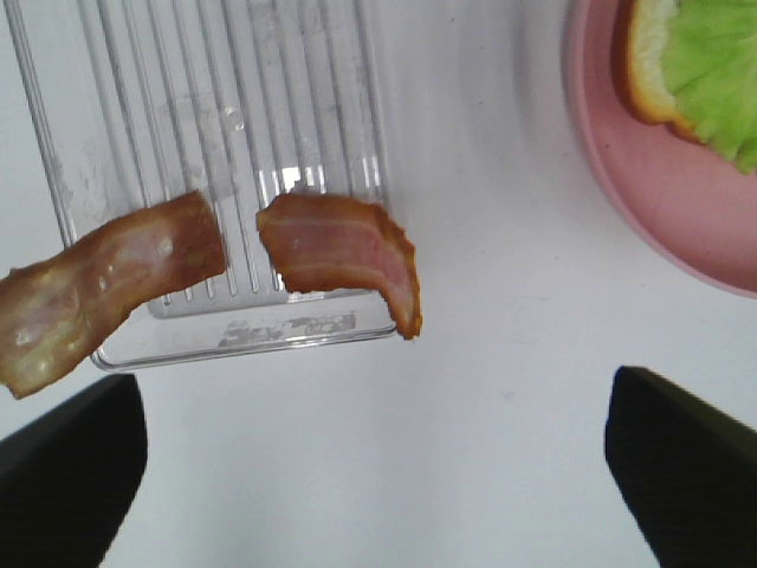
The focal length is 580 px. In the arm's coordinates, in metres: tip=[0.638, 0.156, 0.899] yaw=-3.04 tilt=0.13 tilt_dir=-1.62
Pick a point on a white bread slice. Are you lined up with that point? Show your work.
White bread slice: at (653, 103)
Spot straight below the gripper: (363, 246)
Error right in the picture ≈ 0.123 m
Error up in the picture ≈ 0.067 m
Picture right, in the arm's axes = (cos(yaw), sin(yaw)) = (cos(-3.04), sin(-3.04)) = (-0.995, -0.101)
Picture up, in the arm's axes = (-sin(yaw), cos(yaw)) = (0.101, -0.995)
Move = error right × picture right + error up × picture up = 0.123 × (-0.995, -0.101) + 0.067 × (0.101, -0.995) = (-0.116, -0.079) m
Goal = tip + move = (0.638, 0.156) + (-0.116, -0.079) = (0.522, 0.077) m
Length of the move = √((-0.116)² + (-0.079)²) = 0.140 m
Lined up (within 0.02 m)? 0.140 ≥ 0.02, so no
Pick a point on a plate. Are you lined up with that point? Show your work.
Plate: at (679, 194)
Spot straight below the gripper: (363, 246)
Error right in the picture ≈ 0.148 m
Error up in the picture ≈ 0.026 m
Picture right, in the arm's axes = (cos(yaw), sin(yaw)) = (cos(-3.04), sin(-3.04)) = (-0.995, -0.101)
Picture up, in the arm's axes = (-sin(yaw), cos(yaw)) = (0.101, -0.995)
Move = error right × picture right + error up × picture up = 0.148 × (-0.995, -0.101) + 0.026 × (0.101, -0.995) = (-0.145, -0.041) m
Goal = tip + move = (0.638, 0.156) + (-0.145, -0.041) = (0.493, 0.115) m
Length of the move = √((-0.145)² + (-0.041)²) = 0.151 m
Lined up (within 0.02 m)? 0.151 ≥ 0.02, so no
